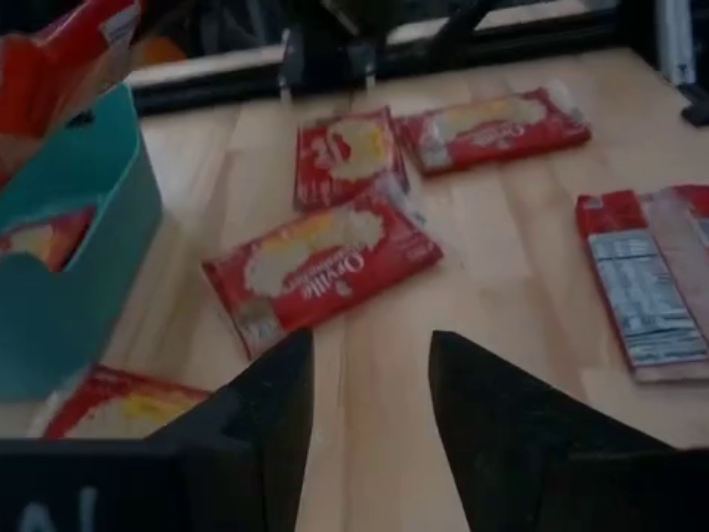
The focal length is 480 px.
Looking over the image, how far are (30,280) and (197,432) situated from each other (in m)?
0.279

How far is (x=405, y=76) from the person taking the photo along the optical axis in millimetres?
606

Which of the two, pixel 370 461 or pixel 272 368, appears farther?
pixel 370 461

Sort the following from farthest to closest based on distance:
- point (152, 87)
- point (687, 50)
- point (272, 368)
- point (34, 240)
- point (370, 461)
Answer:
point (152, 87) → point (687, 50) → point (34, 240) → point (370, 461) → point (272, 368)

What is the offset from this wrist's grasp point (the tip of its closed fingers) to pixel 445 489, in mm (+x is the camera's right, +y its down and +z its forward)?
(42, 97, 141)

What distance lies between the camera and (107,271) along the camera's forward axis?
0.355m

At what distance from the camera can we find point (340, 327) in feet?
1.107

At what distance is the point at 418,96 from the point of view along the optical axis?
1.852ft

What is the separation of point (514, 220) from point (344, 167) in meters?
0.163

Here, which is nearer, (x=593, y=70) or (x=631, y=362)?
(x=631, y=362)

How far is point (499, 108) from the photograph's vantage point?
1.607ft

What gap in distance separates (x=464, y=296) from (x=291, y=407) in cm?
28.2

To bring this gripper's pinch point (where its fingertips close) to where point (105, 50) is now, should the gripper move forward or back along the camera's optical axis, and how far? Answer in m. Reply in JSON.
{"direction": "forward", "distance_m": 0.087}

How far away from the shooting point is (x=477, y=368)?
84 mm

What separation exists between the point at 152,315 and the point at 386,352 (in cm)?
18.8

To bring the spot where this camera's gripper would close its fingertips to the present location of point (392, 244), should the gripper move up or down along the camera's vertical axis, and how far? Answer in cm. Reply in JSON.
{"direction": "up", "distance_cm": 3.6}

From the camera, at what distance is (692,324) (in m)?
0.287

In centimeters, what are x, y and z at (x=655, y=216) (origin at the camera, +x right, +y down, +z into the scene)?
(21.6, -3.5, 35.1)

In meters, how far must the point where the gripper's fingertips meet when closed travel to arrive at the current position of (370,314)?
0.232

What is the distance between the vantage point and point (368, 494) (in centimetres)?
25.4

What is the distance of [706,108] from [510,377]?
19.98 inches

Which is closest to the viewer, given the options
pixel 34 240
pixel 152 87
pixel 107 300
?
pixel 107 300

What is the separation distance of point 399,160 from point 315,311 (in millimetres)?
193

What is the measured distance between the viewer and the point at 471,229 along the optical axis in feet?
1.279

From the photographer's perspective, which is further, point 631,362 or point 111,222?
point 111,222

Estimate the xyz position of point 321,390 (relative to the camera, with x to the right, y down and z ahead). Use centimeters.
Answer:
(-2.1, 7.9, 30.3)

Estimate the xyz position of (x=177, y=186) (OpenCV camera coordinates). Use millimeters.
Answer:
(-187, -83, 499)
